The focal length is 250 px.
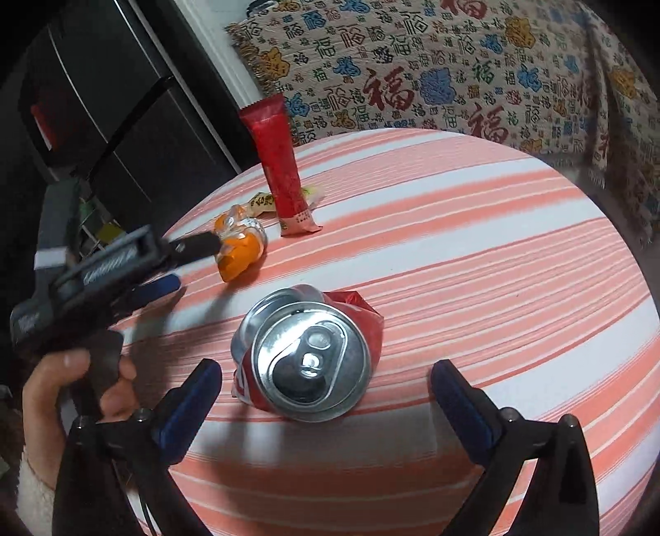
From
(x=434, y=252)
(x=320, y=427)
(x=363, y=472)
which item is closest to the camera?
(x=363, y=472)

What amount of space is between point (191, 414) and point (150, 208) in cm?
91.6

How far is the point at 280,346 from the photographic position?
0.106 m

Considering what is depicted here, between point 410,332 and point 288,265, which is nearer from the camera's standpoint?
point 410,332

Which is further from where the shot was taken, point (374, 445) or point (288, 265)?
point (288, 265)

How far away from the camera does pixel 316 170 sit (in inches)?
11.60

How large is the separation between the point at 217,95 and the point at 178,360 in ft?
1.989

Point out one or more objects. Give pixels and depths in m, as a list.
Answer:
- crushed red aluminium can (307, 363): 0.103 m

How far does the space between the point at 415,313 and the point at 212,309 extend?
16.2cm

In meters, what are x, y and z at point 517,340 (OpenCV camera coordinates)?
(0.099, 0.029, 0.103)

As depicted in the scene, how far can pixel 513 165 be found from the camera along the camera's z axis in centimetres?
18.2

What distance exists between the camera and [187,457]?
0.122 metres

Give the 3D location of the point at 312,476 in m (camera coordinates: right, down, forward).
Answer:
(-0.007, 0.094, 0.100)

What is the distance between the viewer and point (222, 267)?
190 millimetres

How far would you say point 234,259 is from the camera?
7.50 inches

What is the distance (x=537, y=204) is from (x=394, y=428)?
0.196m

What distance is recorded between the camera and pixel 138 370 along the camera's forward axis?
191 millimetres

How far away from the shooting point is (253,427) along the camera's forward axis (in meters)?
0.126
